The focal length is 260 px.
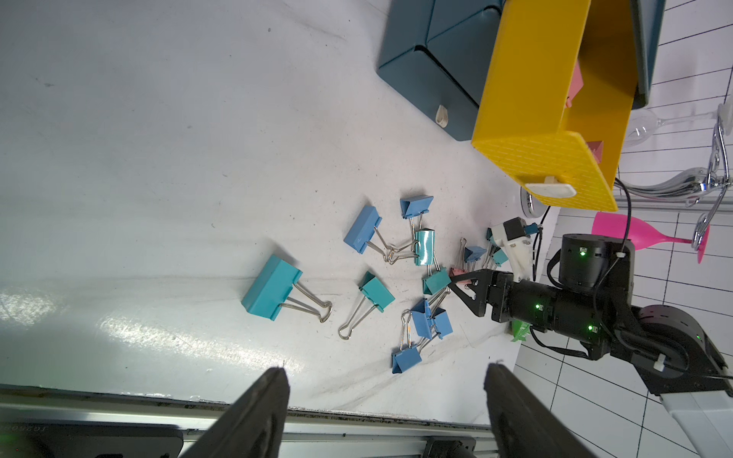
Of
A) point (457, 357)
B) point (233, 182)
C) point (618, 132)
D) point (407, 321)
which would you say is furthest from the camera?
point (457, 357)

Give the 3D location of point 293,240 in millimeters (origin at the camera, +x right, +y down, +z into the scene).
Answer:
(-89, 10, 267)

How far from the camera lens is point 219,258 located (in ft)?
0.74

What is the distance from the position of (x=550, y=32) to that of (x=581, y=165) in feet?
0.28

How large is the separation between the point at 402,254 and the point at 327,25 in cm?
27.2

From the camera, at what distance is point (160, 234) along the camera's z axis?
0.648 feet

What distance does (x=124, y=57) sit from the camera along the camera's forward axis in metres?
0.17

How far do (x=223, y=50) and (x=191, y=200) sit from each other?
11.8 centimetres

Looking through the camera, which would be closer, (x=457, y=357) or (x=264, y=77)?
(x=264, y=77)

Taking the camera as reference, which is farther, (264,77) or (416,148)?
(416,148)

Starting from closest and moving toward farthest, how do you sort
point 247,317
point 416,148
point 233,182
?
point 233,182
point 247,317
point 416,148

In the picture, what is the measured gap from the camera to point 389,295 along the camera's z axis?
1.128 ft

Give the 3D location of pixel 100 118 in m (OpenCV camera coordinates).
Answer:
(-0.186, -0.069, 0.171)

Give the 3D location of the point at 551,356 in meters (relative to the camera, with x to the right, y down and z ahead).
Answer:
(0.499, 0.345, 0.748)

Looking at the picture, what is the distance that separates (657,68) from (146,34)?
79.0cm

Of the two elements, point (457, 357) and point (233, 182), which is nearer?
point (233, 182)

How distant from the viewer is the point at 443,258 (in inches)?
17.59

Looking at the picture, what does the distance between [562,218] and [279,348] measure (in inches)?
37.91

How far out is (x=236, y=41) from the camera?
8.48 inches

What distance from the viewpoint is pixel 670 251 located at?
2.263ft

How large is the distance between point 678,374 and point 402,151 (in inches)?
13.66

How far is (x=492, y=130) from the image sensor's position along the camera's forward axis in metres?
0.18

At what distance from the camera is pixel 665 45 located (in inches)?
18.31
